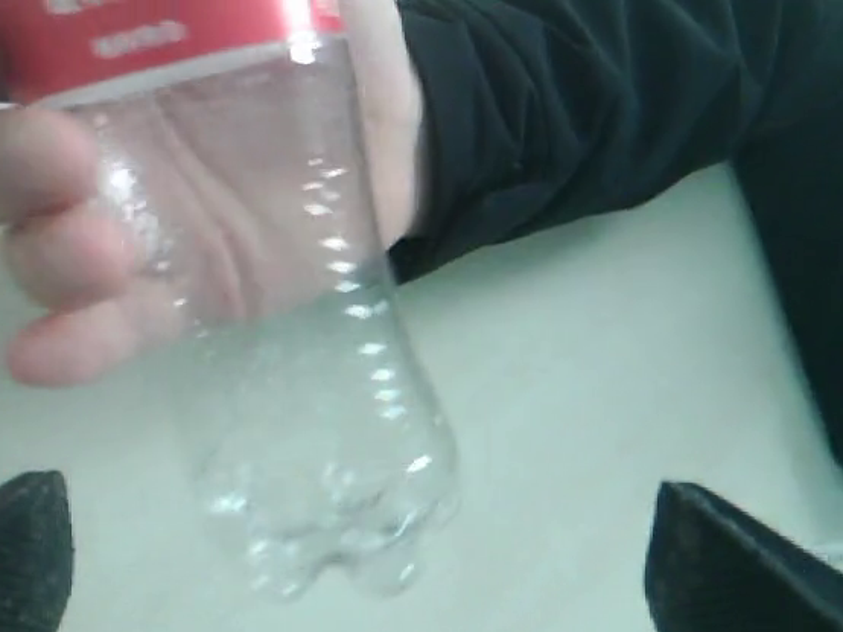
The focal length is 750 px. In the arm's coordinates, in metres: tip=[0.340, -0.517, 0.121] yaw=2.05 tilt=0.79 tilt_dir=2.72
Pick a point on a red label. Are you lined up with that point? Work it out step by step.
Red label: pixel (58, 44)
Where the gripper would land if it went straight down: (84, 472)
Offset right in the image ≈ -0.042 m
Offset up in the image ≈ 0.080 m
Image right, in the arm's axes = (cos(yaw), sin(yaw)) = (cos(2.05), sin(2.05)) = (-0.461, 0.887)
Image up, in the arm's axes = (-sin(yaw), cos(yaw)) = (-0.887, -0.461)
Move = offset right × image right + offset up × image up = -0.042 × (-0.461, 0.887) + 0.080 × (-0.887, -0.461) = (-0.052, -0.074) m
Goal = tip + move = (0.340, -0.517) + (-0.052, -0.074) = (0.288, -0.591) m
Distance to move = √((-0.052)² + (-0.074)²) = 0.090 m
Lined up (within 0.02 m)? 0.090 ≥ 0.02, so no
